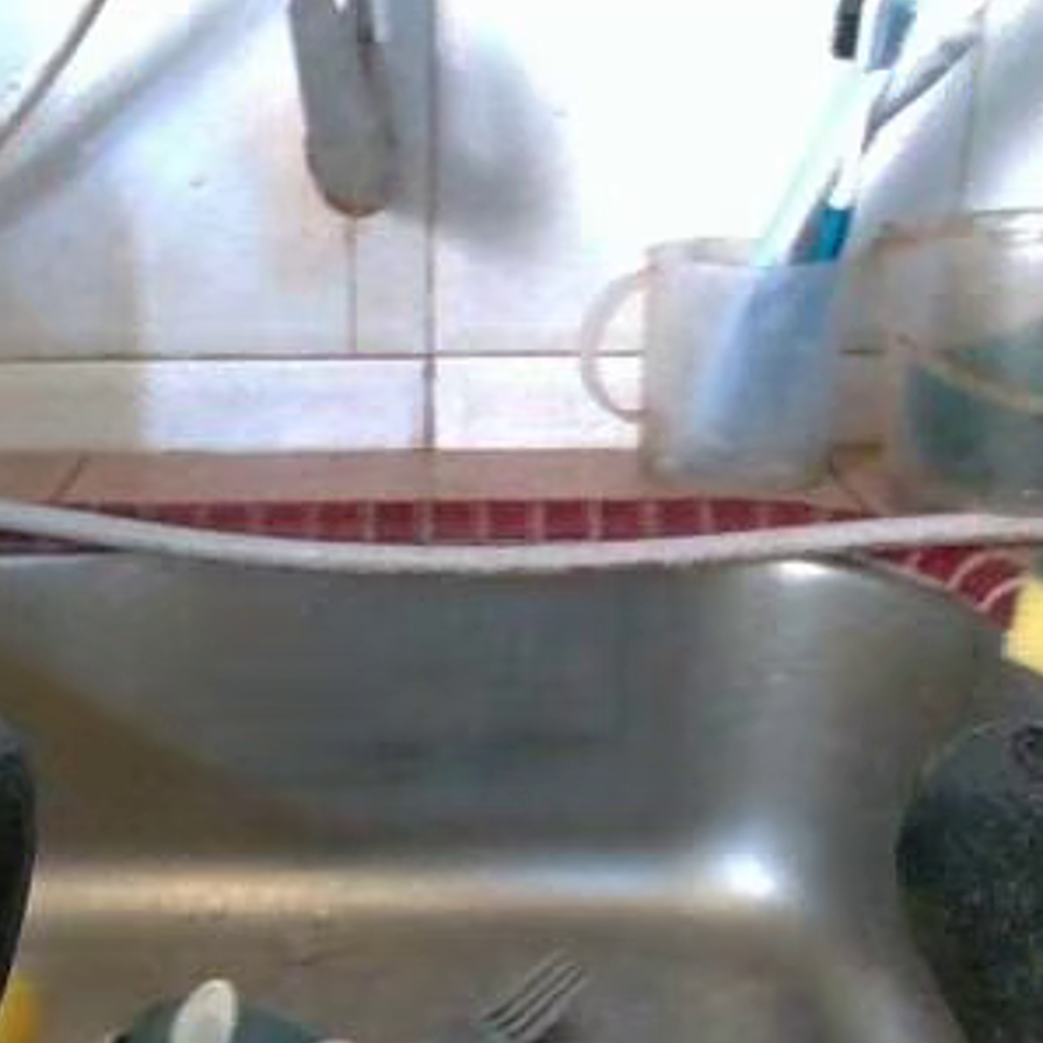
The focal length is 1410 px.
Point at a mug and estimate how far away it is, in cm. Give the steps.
Location: (733, 407)
Edges: (704, 479), (710, 238)
Span in pixels = √((710 − 704)² + (479 − 238)²) = 241 px
Physical span ≈ 8.2 cm
Depth = focal length × physical span ÷ span in pixels = 1410 × 8.2 ÷ 241 = 48.0 cm
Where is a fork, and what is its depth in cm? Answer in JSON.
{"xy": [533, 1002], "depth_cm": 48.4}
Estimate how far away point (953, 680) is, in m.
0.43
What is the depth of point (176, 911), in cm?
51.6
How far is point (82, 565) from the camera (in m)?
0.48
